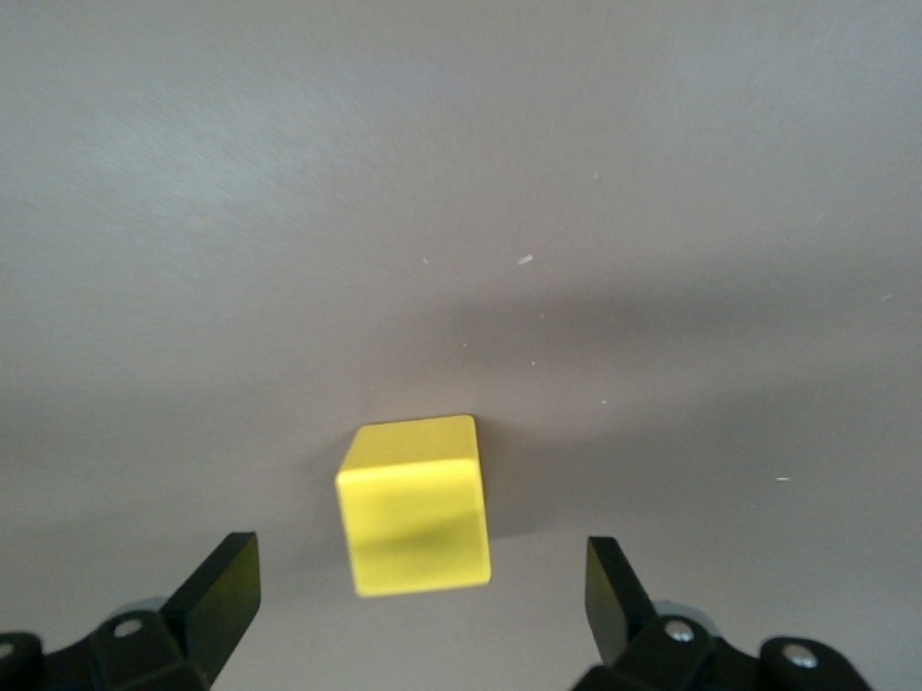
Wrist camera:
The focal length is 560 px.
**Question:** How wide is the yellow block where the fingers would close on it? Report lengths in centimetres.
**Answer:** 4.8

